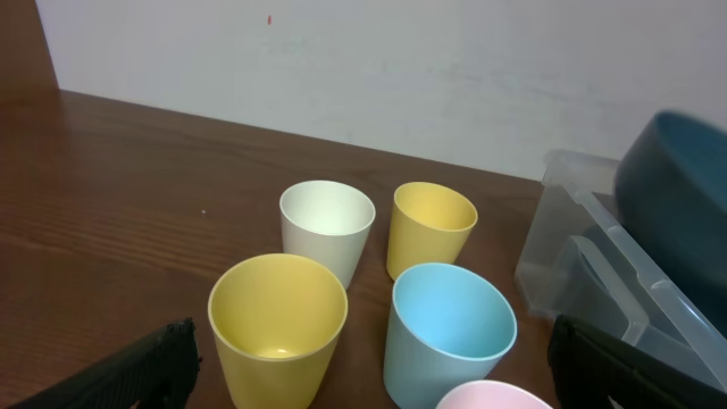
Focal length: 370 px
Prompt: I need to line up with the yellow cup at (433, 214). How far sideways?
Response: Right: 7 cm

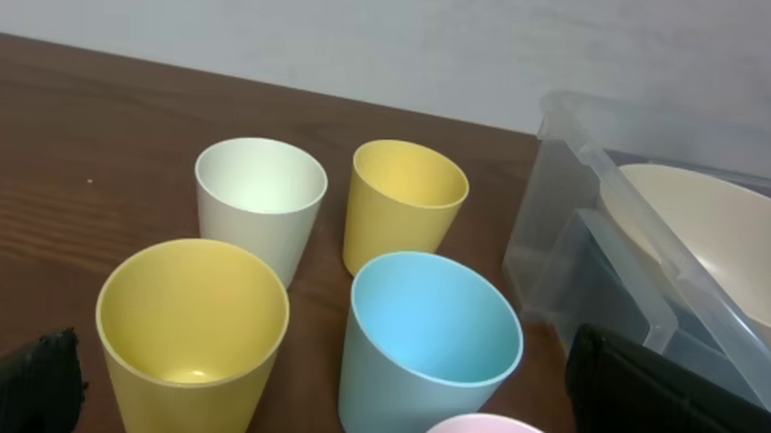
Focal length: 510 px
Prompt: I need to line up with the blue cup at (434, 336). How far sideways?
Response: Right: 6 cm

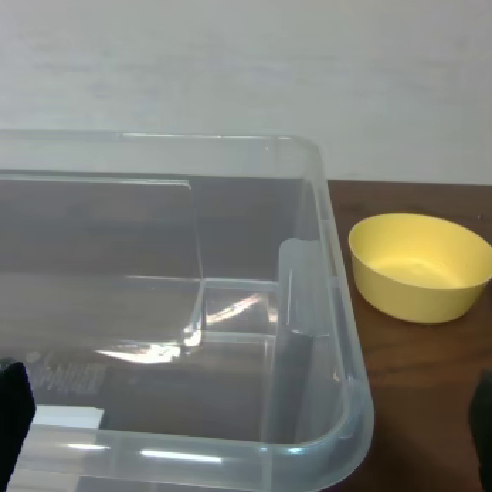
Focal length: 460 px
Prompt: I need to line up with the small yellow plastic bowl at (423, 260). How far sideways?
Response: Right: 17 cm

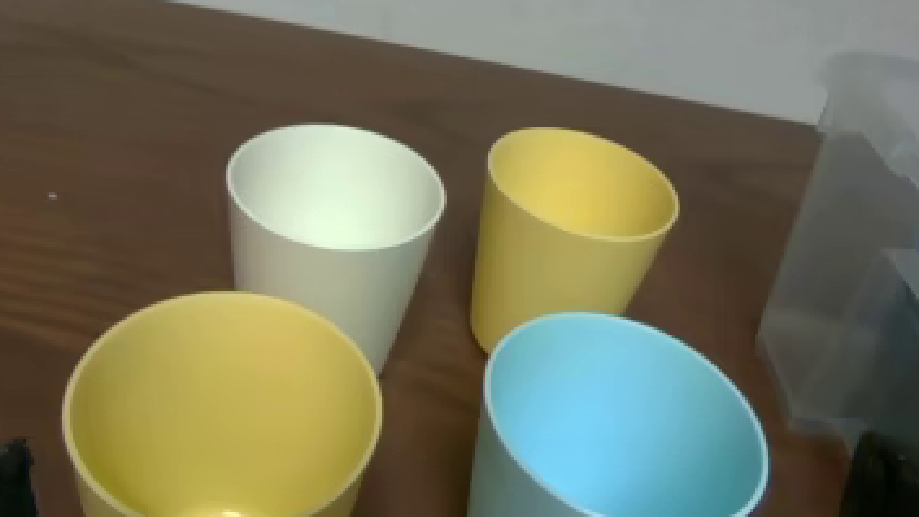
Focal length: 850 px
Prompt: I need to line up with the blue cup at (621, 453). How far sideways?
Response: Right: 6 cm

